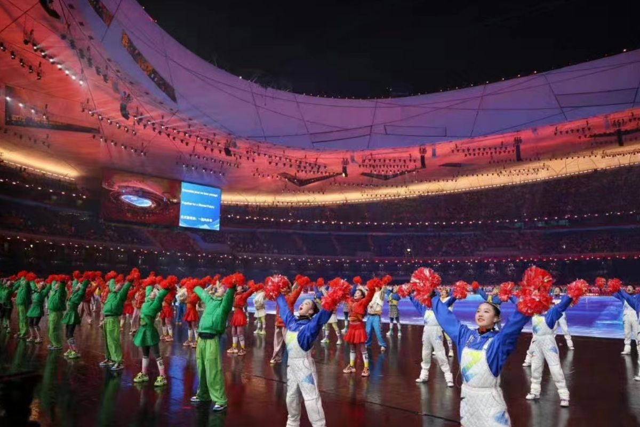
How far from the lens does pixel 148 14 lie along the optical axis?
19.0 m

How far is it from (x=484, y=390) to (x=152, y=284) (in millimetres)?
8047

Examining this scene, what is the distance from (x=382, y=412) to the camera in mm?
6984

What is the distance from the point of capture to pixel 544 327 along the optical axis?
7820mm

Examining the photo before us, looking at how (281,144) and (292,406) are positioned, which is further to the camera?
(281,144)

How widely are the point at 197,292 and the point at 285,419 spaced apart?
2416 millimetres

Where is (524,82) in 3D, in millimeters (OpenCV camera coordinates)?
(10670, -6848, 24734)

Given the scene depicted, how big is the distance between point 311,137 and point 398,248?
65.4 ft

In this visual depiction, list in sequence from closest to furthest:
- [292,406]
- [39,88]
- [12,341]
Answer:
1. [292,406]
2. [12,341]
3. [39,88]

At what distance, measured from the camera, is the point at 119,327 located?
32.7 ft

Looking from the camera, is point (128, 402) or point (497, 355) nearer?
point (497, 355)

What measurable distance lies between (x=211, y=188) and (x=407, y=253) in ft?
64.5

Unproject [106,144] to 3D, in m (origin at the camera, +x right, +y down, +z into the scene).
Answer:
(-11.80, -3.79, 26.12)

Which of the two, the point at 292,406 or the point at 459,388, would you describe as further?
the point at 459,388

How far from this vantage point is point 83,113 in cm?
2169

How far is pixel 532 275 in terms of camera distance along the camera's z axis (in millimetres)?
4191

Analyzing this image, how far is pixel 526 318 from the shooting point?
12.6 feet

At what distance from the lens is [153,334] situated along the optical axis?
8.56 meters

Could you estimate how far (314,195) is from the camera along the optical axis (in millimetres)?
42562

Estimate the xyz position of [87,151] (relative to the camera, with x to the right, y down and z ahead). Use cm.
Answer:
(-1341, -356, 2730)

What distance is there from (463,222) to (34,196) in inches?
1339

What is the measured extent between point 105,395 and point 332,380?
4.09m

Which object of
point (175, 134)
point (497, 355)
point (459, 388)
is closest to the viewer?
point (497, 355)
